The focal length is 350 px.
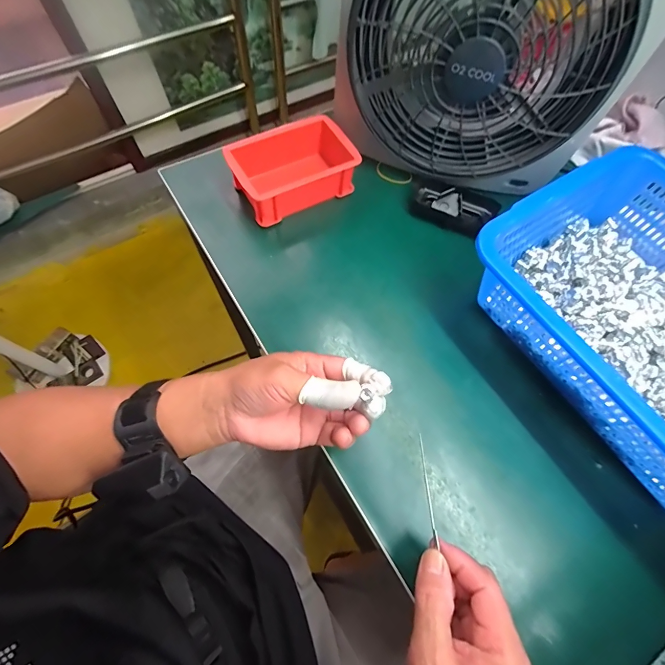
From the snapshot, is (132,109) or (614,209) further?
(132,109)

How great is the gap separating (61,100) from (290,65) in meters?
0.786

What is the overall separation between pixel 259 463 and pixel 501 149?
20.58 inches

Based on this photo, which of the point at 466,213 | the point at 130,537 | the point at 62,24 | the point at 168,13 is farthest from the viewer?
the point at 168,13

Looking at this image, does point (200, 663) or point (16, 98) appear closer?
point (200, 663)

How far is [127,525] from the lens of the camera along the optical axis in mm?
395

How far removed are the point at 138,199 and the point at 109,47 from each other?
479 mm

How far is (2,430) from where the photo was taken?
288 mm

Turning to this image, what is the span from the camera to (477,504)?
13.14 inches

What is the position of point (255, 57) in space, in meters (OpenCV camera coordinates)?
(-0.279, -0.996, 1.285)

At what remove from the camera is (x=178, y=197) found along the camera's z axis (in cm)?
44.7

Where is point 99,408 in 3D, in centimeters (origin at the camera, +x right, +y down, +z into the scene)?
(-19.8, 6.5, 30.2)

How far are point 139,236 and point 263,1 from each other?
93.6cm

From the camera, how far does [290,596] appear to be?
1.369 ft

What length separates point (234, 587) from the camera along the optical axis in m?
0.418

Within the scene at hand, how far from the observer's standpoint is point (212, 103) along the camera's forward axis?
1291mm

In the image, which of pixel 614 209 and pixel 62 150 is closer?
pixel 614 209

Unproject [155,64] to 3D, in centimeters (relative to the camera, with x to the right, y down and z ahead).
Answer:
(-53.8, -81.3, 107.6)

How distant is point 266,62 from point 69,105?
0.677 metres

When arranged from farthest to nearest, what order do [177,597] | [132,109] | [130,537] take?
[132,109] → [130,537] → [177,597]

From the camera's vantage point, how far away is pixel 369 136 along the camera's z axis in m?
0.471

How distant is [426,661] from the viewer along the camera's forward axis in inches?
9.00

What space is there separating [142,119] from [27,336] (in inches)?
37.74
